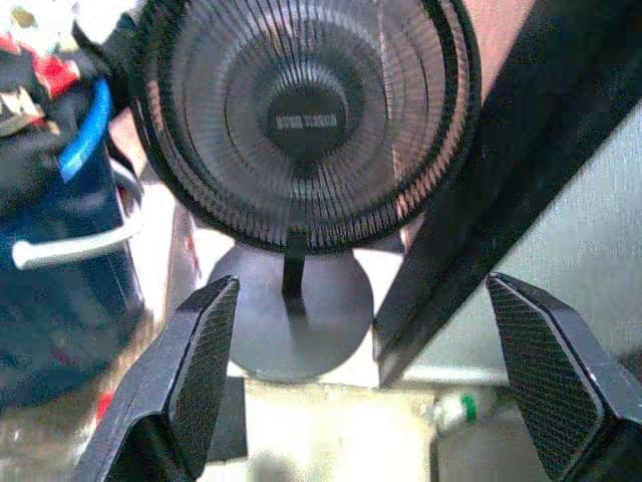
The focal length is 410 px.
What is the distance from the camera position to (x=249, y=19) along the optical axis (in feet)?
1.209

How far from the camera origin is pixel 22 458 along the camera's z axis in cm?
45.3

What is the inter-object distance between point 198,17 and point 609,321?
552 millimetres

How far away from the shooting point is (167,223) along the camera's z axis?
0.625 meters

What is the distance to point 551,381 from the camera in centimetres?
8.1

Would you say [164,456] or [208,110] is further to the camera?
[208,110]

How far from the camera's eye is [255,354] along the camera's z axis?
72.3cm

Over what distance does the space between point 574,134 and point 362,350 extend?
567 mm

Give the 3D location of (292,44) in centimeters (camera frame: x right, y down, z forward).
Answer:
(-2.4, -17.8, 37.9)

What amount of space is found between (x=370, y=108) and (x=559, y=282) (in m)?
0.261

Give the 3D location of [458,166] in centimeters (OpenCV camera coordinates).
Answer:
(14.6, -7.3, 42.6)

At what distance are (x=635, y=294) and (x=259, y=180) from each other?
1.381ft

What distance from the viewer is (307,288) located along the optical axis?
2.605 feet

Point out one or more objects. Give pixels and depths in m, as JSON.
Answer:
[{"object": "blue-rimmed basket", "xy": [84, 140], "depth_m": 0.293}]

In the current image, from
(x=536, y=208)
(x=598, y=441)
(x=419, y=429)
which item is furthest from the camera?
(x=419, y=429)

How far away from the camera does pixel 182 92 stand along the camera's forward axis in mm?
400

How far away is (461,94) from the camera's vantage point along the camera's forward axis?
40.0cm

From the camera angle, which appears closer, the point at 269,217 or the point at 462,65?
the point at 462,65
